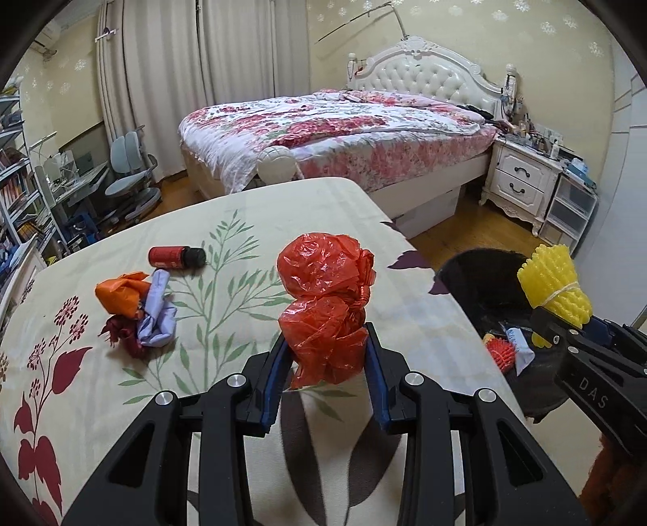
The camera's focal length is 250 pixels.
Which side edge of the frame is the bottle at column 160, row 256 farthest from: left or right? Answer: right
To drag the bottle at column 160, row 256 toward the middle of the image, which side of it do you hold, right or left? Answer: right
